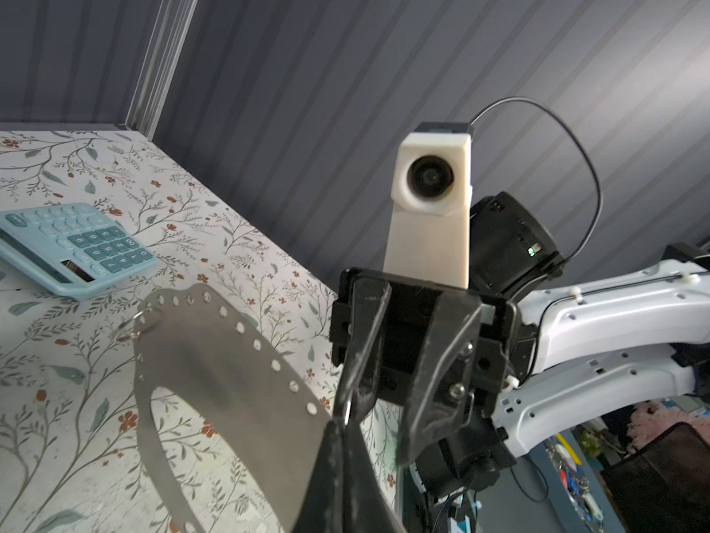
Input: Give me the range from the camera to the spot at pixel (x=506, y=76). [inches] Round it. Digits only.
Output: 20
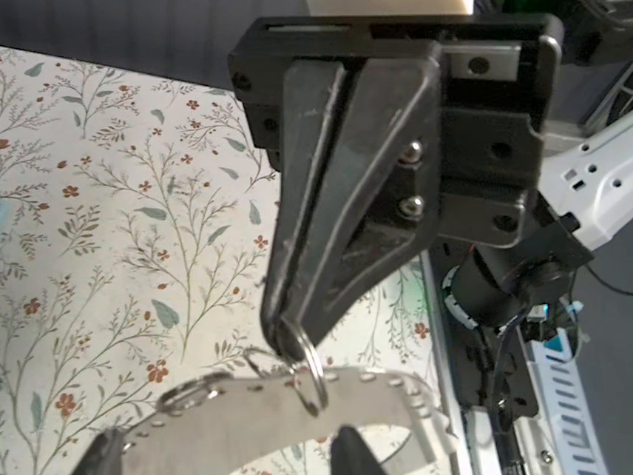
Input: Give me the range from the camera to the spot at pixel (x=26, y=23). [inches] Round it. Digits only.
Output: 24
